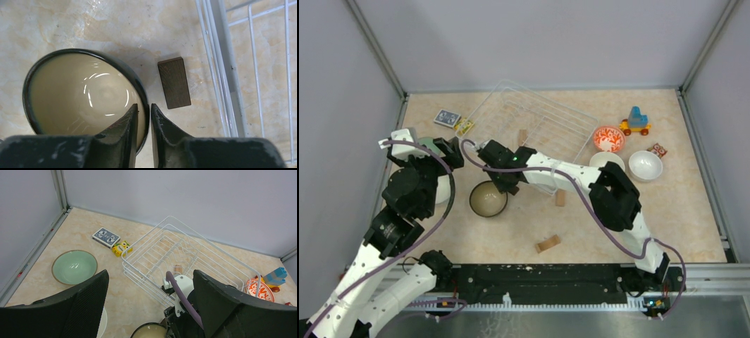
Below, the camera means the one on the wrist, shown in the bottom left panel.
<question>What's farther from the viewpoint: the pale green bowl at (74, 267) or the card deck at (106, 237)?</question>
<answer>The card deck is further.</answer>
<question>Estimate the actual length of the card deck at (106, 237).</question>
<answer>Maybe 0.089 m.</answer>
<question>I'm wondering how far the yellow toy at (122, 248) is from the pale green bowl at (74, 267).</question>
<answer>I get 0.175 m.</answer>
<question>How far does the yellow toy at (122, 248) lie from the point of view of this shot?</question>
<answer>The camera is 0.571 m from the yellow toy at (122, 248).</answer>
